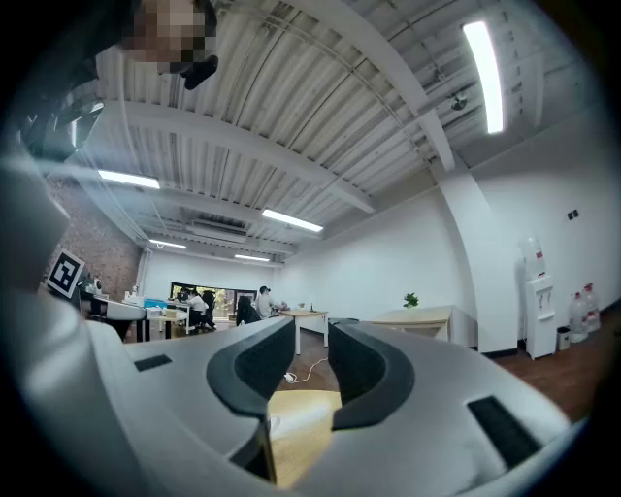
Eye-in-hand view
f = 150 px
How far is the surface at (415, 281) from where the picture was taken, in meters? A rough figure will do. Digits only.
2.0

Which has the larger depth value, the surface at (221, 278) or the surface at (367, 311)?
surface at (221, 278)

Give the pixel coordinates of a ribbed ceiling.
(290, 116)

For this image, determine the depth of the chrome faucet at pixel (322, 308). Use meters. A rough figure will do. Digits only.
Not in the image.

